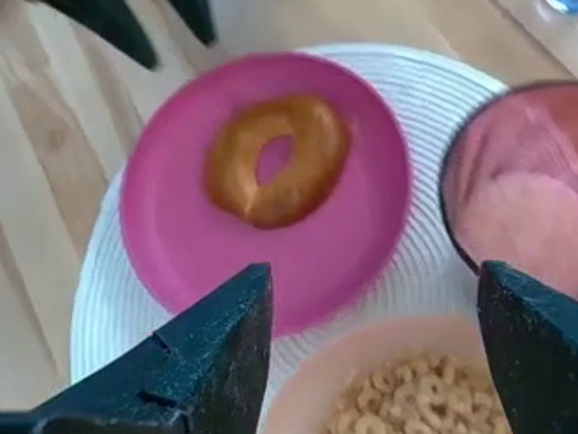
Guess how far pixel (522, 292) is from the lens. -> 92 mm
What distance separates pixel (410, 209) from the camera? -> 346 mm
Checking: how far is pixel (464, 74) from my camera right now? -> 391 mm
